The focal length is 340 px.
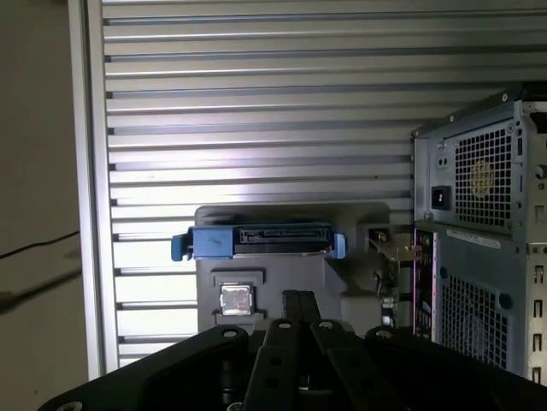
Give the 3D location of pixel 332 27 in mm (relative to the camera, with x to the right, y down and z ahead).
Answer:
(64, -200, 370)

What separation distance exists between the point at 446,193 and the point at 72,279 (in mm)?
1257

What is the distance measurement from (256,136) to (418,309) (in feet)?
0.850

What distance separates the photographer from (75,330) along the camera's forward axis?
119.2cm

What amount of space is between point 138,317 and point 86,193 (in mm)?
152

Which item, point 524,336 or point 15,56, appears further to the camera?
point 15,56

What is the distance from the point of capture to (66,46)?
114.5cm

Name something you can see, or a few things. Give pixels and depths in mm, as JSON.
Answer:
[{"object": "ram", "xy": [388, 250], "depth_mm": 284}]

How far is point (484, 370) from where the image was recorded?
0.091 meters

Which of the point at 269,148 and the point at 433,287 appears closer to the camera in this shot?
the point at 433,287

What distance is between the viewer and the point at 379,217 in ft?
1.236

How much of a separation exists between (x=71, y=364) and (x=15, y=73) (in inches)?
40.92

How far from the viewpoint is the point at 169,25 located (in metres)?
0.369

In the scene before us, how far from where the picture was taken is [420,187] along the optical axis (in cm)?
37.0

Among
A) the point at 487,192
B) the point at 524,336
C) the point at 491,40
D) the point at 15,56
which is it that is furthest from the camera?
the point at 15,56

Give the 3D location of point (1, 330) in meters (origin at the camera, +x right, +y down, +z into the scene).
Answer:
(-0.974, 0.433, 1.193)

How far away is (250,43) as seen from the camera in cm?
37.0

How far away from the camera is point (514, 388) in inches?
3.25
